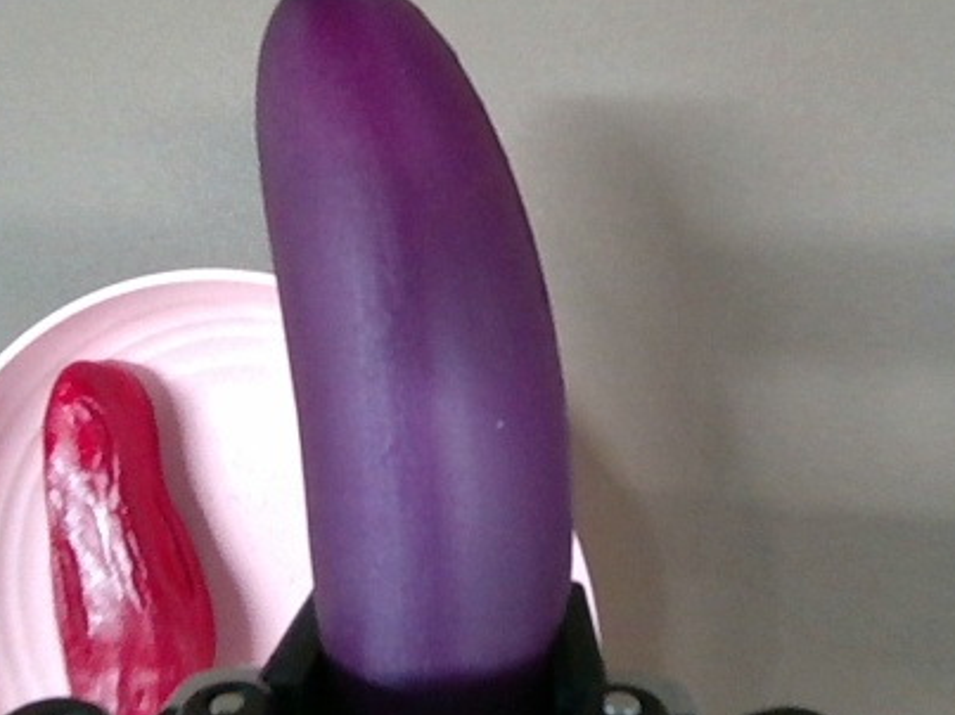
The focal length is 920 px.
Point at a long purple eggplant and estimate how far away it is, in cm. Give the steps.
Location: (415, 306)
Opposite edges: (301, 434), (565, 415)
Size in pixels = sqrt((565 - 301)^2 + (434 - 415)^2) = 265 px
Actual size: about 3.3 cm
Distance = focal length * actual size / size in pixels = 920 * 3.3 / 265 = 11.5 cm
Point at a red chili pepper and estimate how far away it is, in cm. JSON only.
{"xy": [131, 590], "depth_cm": 23.4}
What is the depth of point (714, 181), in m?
0.235
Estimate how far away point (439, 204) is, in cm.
10.8
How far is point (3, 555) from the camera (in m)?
0.266
